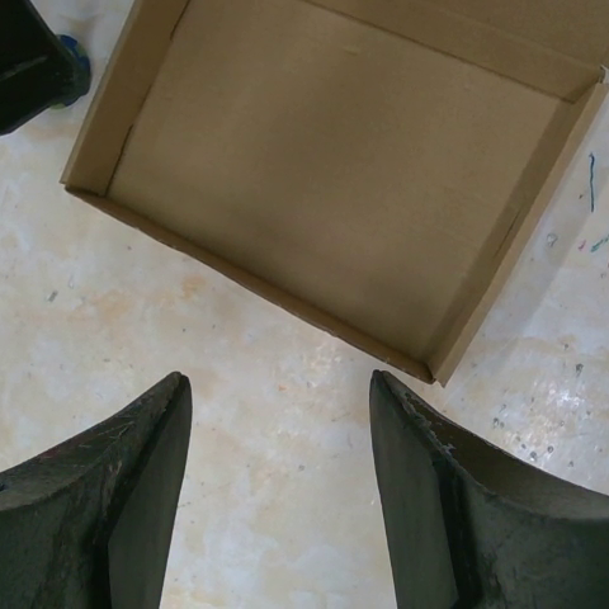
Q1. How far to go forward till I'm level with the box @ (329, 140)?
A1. That'd be 14.8 centimeters.

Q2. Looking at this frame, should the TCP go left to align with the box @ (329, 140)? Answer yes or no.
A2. no

